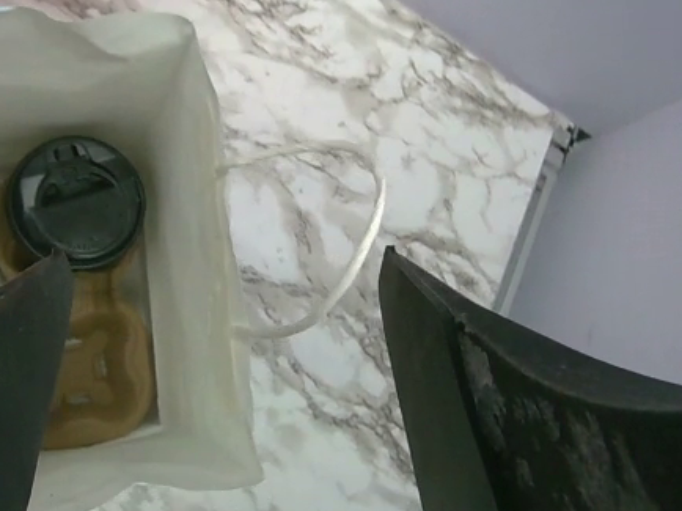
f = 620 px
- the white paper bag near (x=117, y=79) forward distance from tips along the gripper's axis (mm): 180
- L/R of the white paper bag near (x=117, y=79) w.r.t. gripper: left
